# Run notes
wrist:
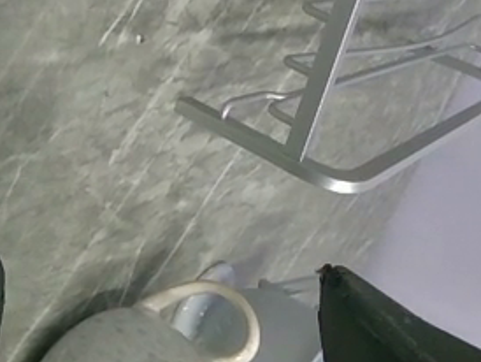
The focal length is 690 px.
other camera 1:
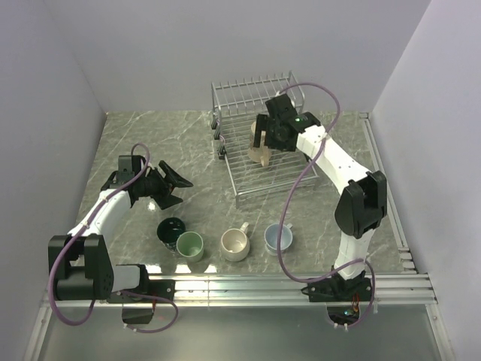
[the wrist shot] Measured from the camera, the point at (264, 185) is 18.4 in away.
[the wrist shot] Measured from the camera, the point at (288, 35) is 15.4 in away.
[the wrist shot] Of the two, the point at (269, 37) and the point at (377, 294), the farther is the point at (269, 37).
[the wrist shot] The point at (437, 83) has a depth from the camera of 27.8 in.
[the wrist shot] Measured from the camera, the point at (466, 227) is 34.0 in away.
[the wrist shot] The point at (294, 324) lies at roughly 16.9 in from the camera.
